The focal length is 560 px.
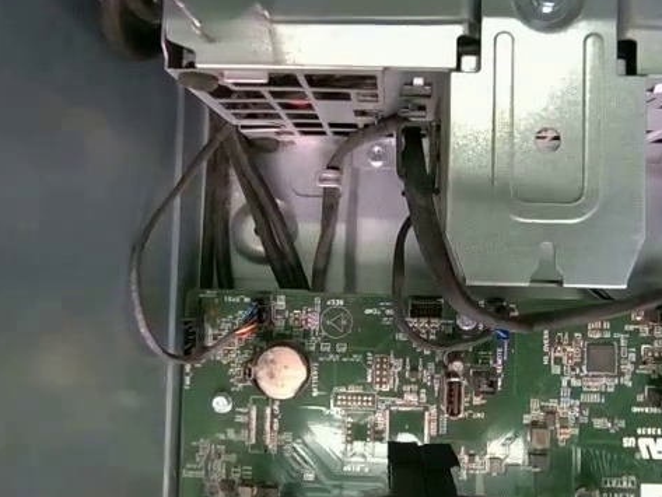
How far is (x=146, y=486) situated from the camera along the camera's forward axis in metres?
0.203

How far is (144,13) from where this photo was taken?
0.487 ft

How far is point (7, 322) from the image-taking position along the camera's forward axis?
128 millimetres

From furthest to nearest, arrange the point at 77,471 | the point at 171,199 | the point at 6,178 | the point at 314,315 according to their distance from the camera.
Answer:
the point at 314,315, the point at 171,199, the point at 77,471, the point at 6,178

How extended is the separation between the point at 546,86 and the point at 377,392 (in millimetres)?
133

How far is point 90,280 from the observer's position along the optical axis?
161mm

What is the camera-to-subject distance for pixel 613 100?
0.128m

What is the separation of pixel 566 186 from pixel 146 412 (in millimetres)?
158

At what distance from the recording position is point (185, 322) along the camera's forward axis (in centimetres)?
21.7

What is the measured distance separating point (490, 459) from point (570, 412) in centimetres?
3.6

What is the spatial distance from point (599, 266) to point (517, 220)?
23mm

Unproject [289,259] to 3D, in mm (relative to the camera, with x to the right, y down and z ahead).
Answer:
(-17, 4, 231)

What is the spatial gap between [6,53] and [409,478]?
0.415 ft

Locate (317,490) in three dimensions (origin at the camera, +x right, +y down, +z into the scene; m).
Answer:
(-0.005, 0.094, 0.218)

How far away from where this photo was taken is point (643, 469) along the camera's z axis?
0.670ft

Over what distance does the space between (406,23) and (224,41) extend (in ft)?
0.153

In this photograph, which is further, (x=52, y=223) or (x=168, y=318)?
(x=168, y=318)

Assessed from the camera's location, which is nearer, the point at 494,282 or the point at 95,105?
the point at 494,282

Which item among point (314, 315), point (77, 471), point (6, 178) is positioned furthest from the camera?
point (314, 315)

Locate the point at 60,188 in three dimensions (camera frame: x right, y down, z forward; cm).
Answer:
(-6.9, -1.5, 14.6)

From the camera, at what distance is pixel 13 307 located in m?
0.130

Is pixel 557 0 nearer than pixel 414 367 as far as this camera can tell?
Yes

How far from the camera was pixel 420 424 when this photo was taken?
0.703ft
